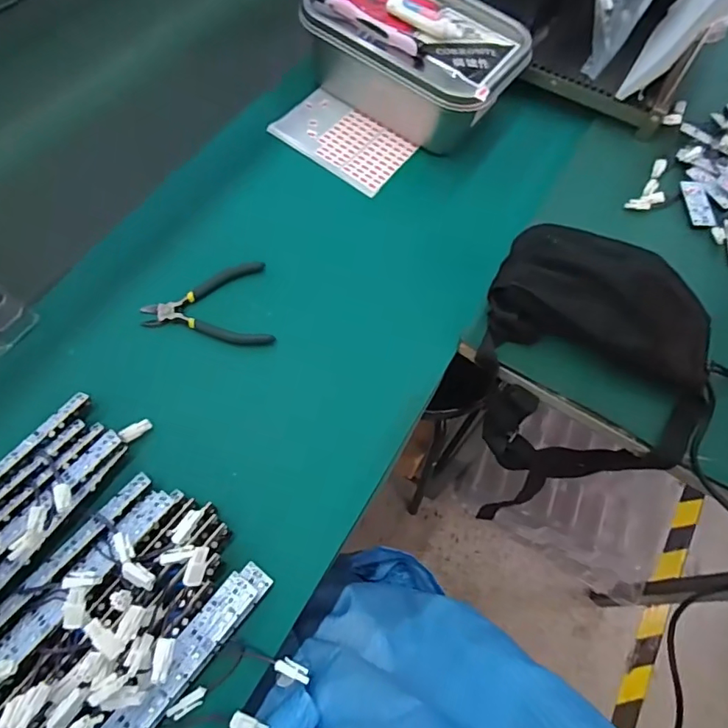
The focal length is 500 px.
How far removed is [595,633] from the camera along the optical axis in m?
1.052

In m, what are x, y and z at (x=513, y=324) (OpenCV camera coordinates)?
(0.139, -0.035, 0.469)

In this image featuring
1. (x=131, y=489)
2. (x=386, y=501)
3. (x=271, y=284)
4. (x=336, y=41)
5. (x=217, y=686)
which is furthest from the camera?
(x=386, y=501)

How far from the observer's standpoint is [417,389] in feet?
1.539

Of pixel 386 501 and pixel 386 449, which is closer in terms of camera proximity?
pixel 386 449

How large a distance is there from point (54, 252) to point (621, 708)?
1.302m

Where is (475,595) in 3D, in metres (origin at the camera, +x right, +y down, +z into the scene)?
(0.249, 0.523, 1.095)

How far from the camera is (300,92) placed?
2.100 ft

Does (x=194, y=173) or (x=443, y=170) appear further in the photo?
(x=443, y=170)

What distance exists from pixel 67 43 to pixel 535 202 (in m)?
0.588

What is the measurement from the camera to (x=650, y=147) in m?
0.632

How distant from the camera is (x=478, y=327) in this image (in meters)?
0.492

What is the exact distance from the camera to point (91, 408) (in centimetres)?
42.3

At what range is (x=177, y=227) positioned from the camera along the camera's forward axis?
0.499 metres

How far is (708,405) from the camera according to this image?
450 millimetres

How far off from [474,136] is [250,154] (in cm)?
26.7

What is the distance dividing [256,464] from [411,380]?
0.162 m

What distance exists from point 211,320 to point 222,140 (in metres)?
0.237

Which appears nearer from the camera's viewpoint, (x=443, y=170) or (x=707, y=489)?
(x=707, y=489)

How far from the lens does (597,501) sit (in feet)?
2.855

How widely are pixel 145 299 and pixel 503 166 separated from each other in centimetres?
42.6

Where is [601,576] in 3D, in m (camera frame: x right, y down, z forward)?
(0.418, 0.378, 0.867)

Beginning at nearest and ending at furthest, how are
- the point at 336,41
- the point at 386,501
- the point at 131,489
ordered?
the point at 131,489 → the point at 336,41 → the point at 386,501
